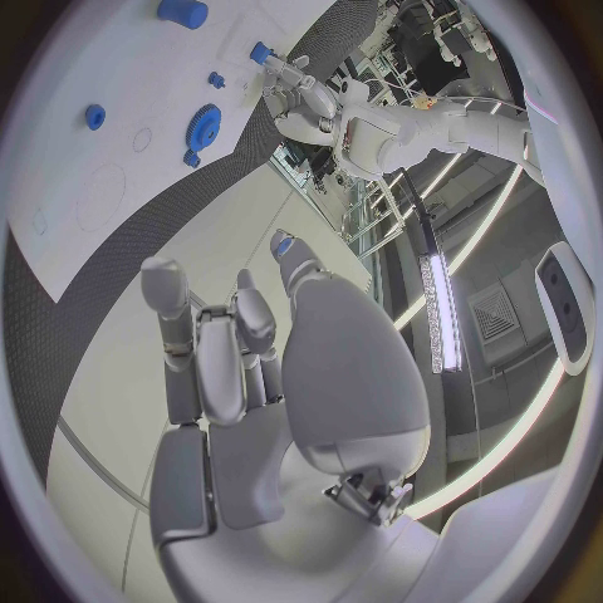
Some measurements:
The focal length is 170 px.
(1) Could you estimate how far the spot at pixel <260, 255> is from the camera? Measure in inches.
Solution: 48.3 inches
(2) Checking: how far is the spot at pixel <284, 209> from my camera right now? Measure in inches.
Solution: 48.7 inches
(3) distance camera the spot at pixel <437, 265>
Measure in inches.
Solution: 19.7 inches
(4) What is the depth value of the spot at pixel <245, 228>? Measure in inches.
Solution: 44.8 inches
